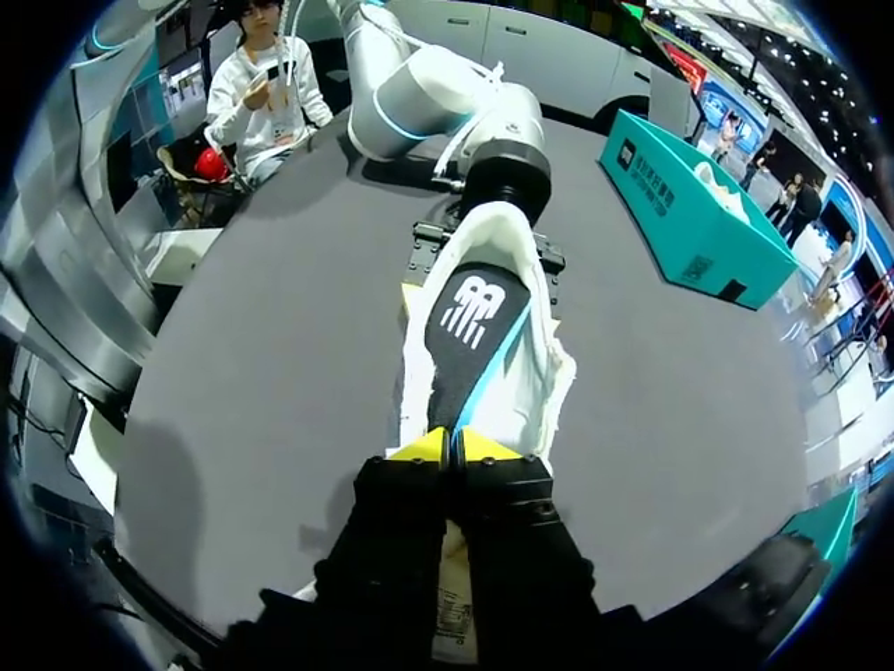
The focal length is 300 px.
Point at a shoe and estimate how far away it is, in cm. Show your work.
Pixel: (467, 355)
Edges: (408, 318), (555, 337)
Apparent size = √((555 - 408)² + (337 - 318)²) = 148 px
True size ≈ 7.8 cm
Depth = focal length · true size / apparent size = 300 · 7.8 / 148 = 15.8 cm
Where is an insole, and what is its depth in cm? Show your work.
Pixel: (482, 306)
Edges: (426, 324), (501, 366)
Apparent size = √((501 - 426)² + (366 - 324)²) = 86 px
True size ≈ 4.7 cm
Depth = focal length · true size / apparent size = 300 · 4.7 / 86 = 16.4 cm
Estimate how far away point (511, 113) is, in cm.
27.5
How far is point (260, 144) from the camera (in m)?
0.881
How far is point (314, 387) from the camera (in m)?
0.212
